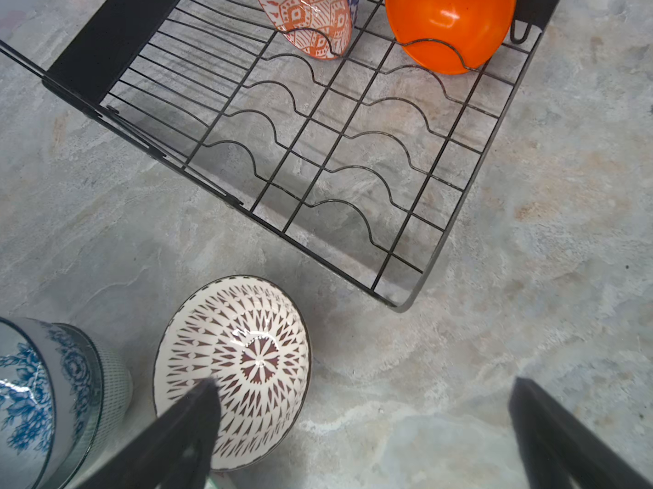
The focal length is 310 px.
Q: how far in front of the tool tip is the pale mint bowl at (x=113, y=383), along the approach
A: Approx. 3 inches.
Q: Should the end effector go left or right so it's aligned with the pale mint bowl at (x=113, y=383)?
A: Left, that's it.
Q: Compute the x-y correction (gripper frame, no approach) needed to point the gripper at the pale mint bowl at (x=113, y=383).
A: Shift 7 inches to the left and 4 inches down.
